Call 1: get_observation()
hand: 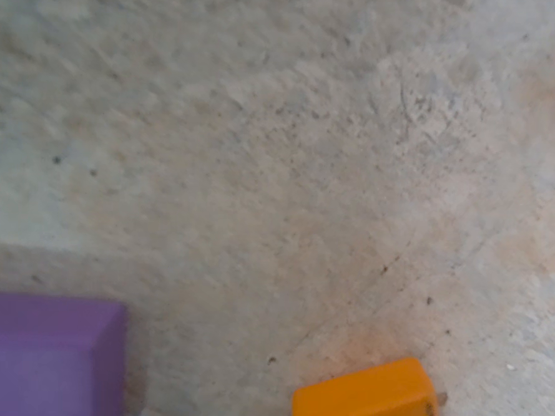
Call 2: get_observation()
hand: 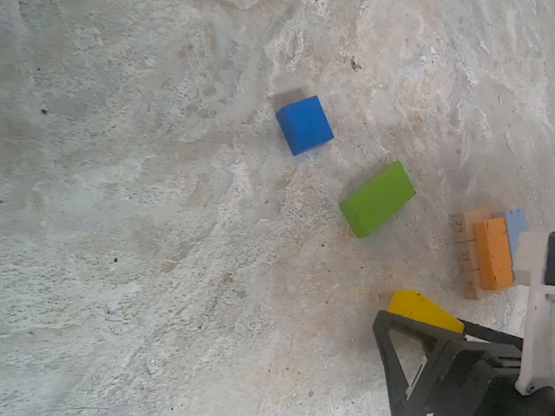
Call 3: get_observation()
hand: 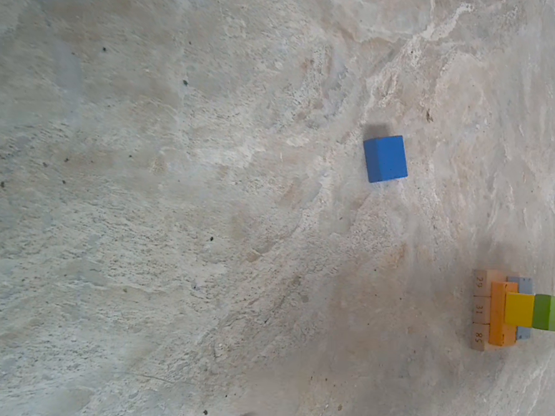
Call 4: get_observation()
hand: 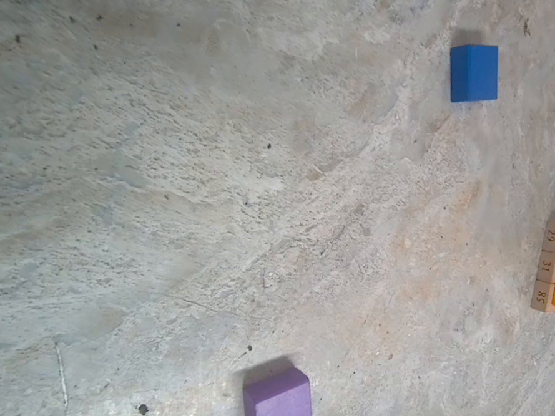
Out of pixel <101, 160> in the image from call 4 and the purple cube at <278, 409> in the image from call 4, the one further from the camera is the purple cube at <278, 409> in the image from call 4.
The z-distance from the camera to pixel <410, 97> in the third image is 14 in.
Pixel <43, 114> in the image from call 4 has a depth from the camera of 7 in.
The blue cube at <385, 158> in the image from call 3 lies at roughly 12 in from the camera.
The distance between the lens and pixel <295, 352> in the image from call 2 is 11 in.
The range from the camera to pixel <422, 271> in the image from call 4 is 10 in.
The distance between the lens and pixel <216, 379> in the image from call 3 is 10 in.
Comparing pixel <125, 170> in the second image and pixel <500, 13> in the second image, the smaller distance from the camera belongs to pixel <125, 170> in the second image.
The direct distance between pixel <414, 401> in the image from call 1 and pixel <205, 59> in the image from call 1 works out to 3 in.
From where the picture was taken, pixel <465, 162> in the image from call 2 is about 15 in away.
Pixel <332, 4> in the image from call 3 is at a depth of 12 in.
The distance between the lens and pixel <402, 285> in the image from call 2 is 13 in.
